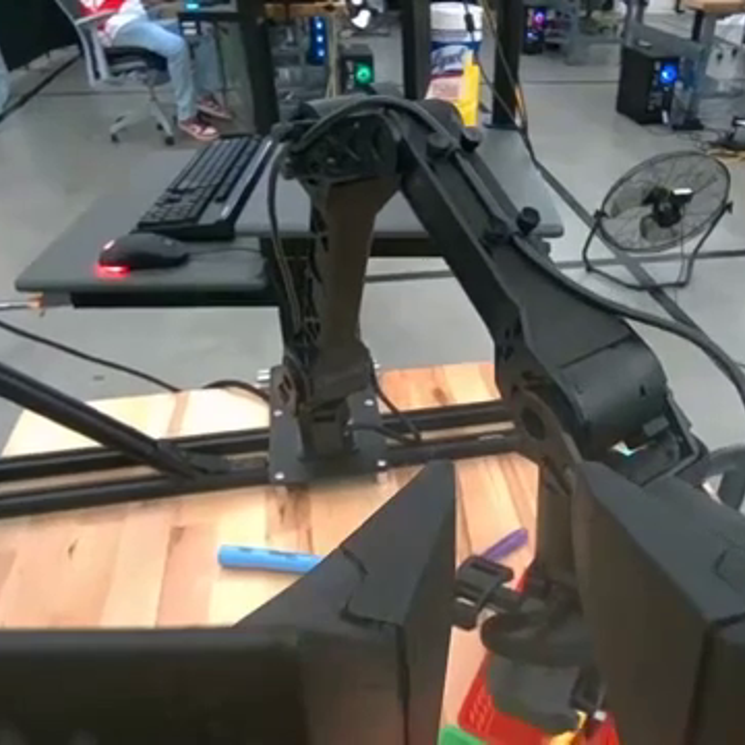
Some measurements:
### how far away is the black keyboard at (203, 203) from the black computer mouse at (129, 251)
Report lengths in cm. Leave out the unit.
17.2

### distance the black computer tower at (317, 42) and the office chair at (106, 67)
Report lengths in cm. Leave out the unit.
139.5

